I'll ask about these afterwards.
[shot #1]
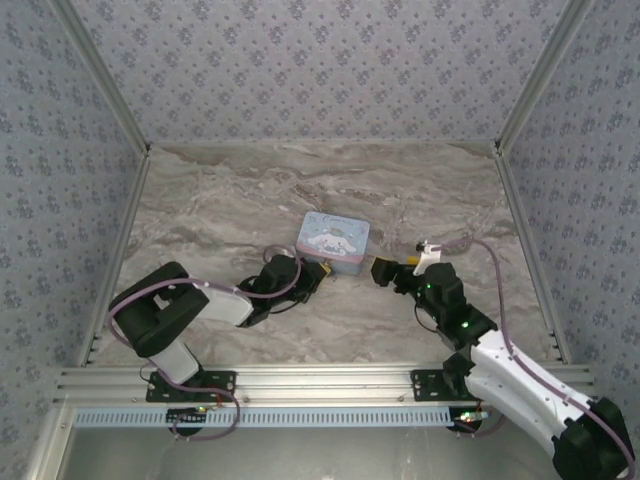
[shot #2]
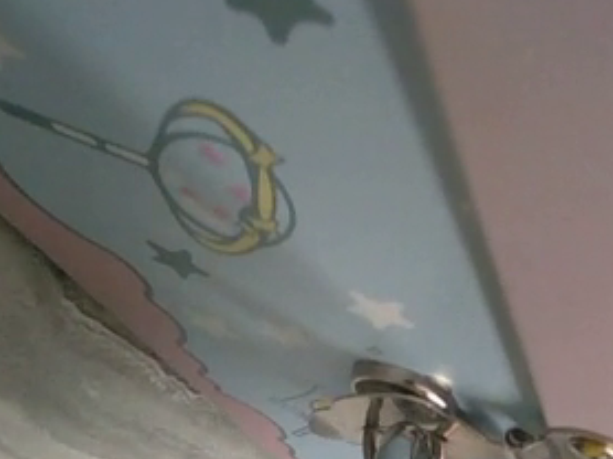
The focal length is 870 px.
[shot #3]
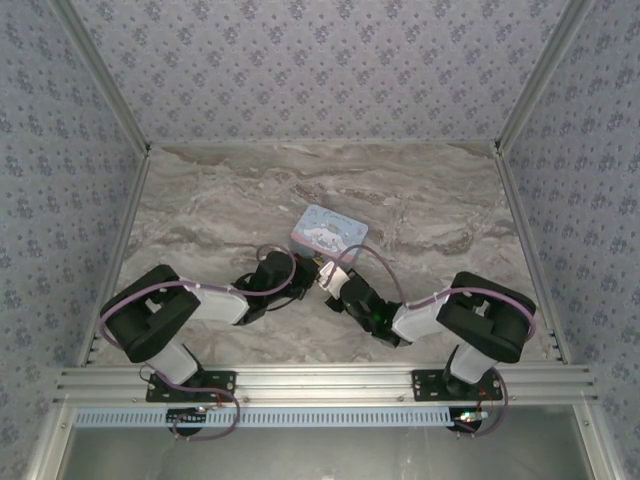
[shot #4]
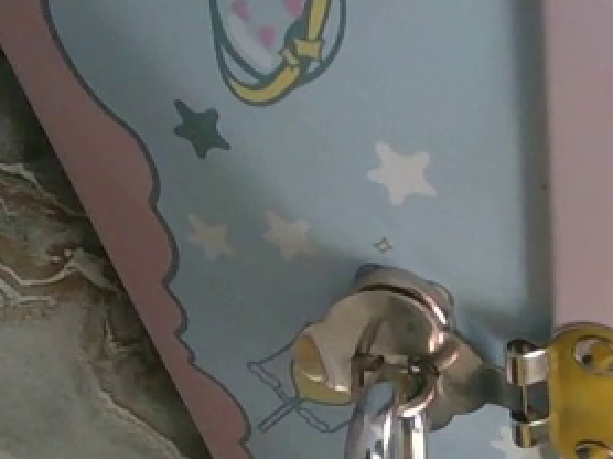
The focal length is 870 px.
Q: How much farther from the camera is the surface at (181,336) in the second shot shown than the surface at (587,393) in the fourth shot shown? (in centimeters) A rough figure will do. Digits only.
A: 2
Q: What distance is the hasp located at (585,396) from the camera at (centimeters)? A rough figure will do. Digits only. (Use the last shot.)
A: 9
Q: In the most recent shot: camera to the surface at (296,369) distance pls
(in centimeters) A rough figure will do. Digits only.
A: 10
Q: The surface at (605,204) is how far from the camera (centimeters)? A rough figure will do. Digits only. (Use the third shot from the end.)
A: 6
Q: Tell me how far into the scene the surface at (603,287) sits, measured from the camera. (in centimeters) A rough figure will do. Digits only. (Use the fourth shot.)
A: 8
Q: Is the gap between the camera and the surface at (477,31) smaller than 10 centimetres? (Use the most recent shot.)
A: yes
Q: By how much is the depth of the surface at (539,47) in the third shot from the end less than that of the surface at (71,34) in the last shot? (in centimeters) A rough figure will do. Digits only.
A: 4
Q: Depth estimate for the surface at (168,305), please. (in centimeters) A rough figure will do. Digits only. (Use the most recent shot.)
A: 12
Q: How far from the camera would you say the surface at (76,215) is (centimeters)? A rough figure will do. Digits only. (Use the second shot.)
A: 9
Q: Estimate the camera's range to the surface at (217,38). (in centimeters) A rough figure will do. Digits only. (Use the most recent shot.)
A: 8
